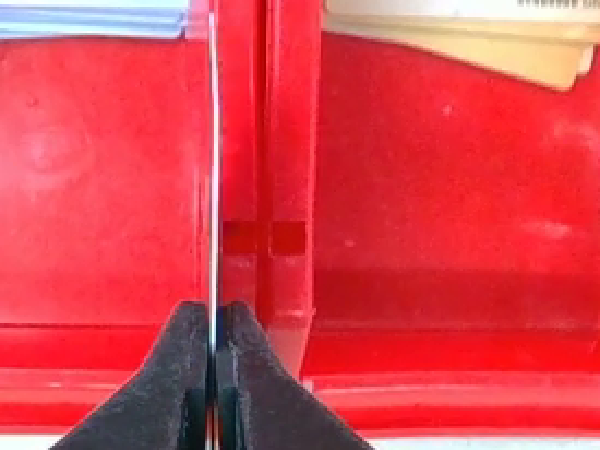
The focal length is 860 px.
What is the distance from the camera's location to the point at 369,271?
0.834 feet

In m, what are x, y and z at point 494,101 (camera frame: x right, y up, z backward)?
(0.056, 0.036, -0.255)

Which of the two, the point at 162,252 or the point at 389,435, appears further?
the point at 162,252

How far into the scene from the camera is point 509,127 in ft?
0.84

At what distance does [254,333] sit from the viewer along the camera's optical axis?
0.13 meters

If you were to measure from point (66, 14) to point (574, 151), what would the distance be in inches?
5.95

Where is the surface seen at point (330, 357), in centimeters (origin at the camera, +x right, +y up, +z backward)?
(0.7, -3.4, -22.4)

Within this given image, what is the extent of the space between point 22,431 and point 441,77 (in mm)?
151

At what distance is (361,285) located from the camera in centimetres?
25.4

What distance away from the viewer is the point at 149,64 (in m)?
0.24

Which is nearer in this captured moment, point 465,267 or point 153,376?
point 153,376

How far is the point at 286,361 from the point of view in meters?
0.18

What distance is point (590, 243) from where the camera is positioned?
0.26m

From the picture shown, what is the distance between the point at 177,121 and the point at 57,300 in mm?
62

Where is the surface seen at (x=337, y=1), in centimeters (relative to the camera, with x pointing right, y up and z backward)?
(1.0, 6.2, -24.2)

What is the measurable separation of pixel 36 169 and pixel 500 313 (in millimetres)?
142

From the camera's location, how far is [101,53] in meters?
0.24

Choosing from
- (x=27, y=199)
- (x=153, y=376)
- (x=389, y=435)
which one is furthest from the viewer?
(x=27, y=199)

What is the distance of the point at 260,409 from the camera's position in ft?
0.31

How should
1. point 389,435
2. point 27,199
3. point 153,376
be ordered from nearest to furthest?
1. point 153,376
2. point 389,435
3. point 27,199

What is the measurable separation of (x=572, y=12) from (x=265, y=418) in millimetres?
195

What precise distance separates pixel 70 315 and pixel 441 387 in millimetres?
106
